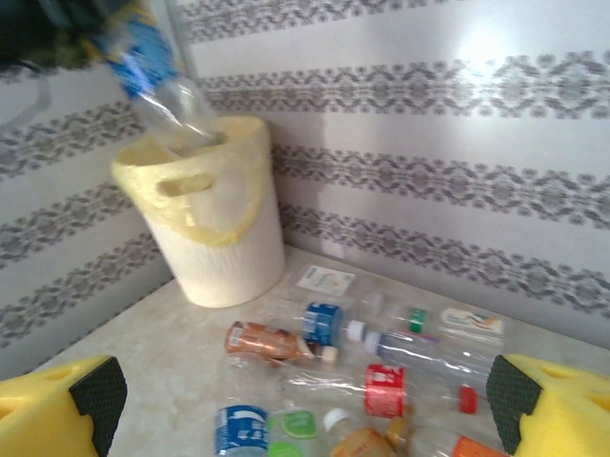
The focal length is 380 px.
Which way — left or right — should the gripper slide to avoid the orange-red label at x=384, y=394?
Answer:
left
Which horizontal side of the orange-label bottle at x=372, y=440 does the robot's hand occupy in the photo?
Answer:
left
Would the red cap at x=469, y=399 be close enough for the gripper if its fingertips can move just 30 centimeters? (yes/no)
Answer:
no
Quick check: if the gripper pushes 18 centimeters straight ahead, do the fingertips go beyond the orange-red label at x=384, y=394? (yes/no)
Answer:
no
